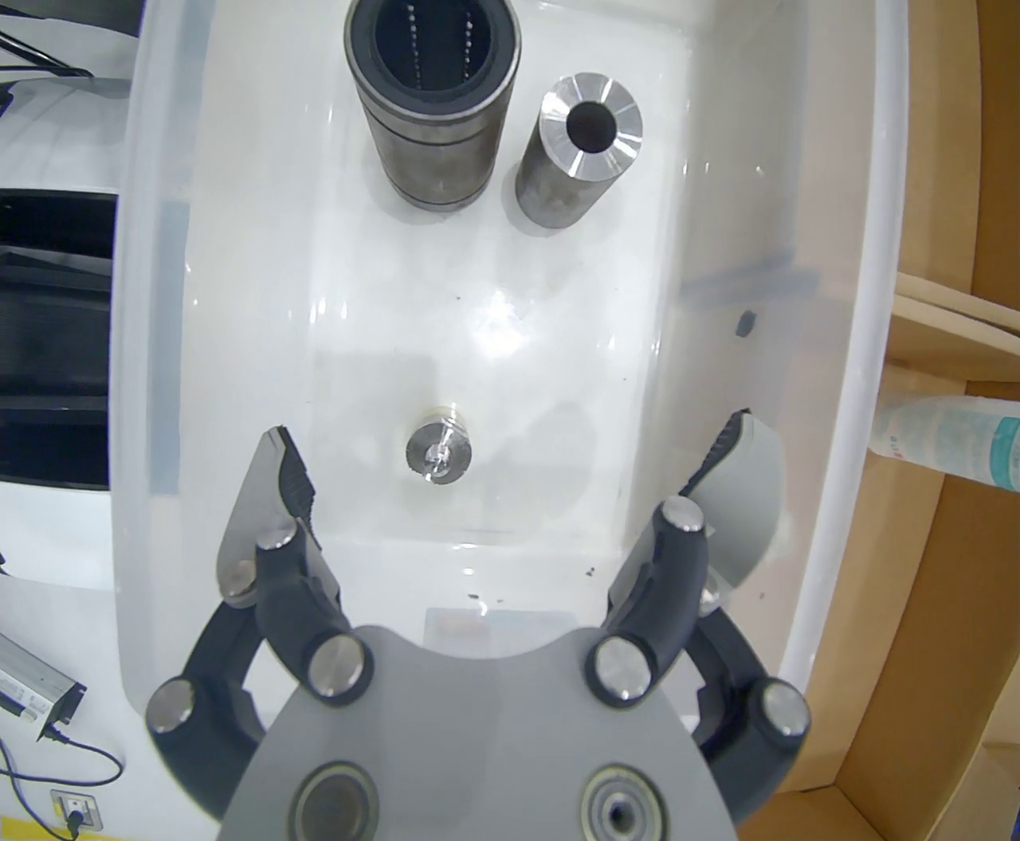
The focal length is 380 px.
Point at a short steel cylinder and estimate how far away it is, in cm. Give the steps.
Location: (586, 138)
Edge pixels: (531, 136), (626, 169)
Size in pixels = sqrt((626 - 531)^2 + (169 - 136)^2) = 101 px
Real size ≈ 3.6 cm
Depth = focal length * real size / size in pixels = 380 * 3.6 / 101 = 13.5 cm
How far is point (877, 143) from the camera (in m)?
0.095
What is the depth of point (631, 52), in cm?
17.4
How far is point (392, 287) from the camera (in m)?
0.179
